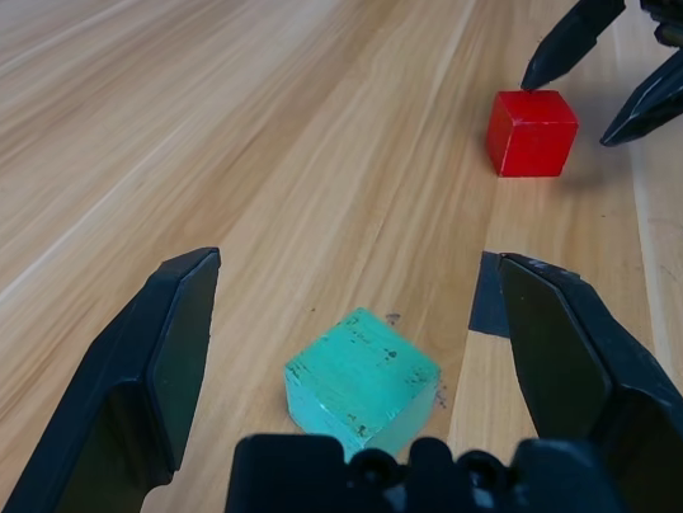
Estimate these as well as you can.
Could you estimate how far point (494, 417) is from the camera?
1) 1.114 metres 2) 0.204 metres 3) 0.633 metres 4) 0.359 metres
2)
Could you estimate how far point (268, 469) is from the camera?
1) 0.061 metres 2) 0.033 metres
1)
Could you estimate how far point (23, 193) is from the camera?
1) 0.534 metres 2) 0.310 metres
2)
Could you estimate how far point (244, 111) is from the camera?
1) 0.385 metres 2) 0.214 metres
1)
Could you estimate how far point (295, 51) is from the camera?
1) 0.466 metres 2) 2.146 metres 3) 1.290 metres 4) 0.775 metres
1)
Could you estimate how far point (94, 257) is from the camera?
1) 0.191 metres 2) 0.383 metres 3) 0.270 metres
3)
